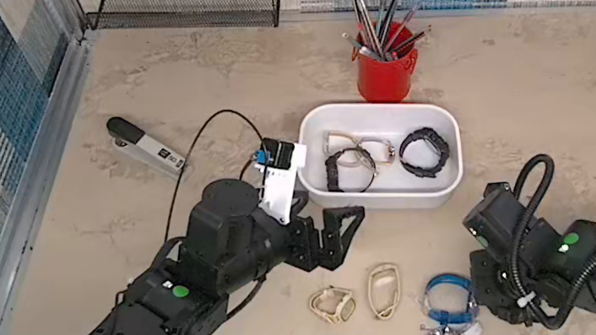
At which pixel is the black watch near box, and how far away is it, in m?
(427, 133), 1.004 m
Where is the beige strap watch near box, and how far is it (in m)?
(388, 151), 1.010 m
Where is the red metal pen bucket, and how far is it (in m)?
(387, 77), 1.096 m
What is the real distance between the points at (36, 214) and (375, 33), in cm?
60.6
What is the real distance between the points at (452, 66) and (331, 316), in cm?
49.8
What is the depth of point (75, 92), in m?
1.149
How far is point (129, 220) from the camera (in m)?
0.969
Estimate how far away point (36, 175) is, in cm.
106.6
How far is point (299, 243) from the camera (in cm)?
71.6
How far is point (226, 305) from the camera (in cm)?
63.4
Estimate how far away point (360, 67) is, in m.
1.073
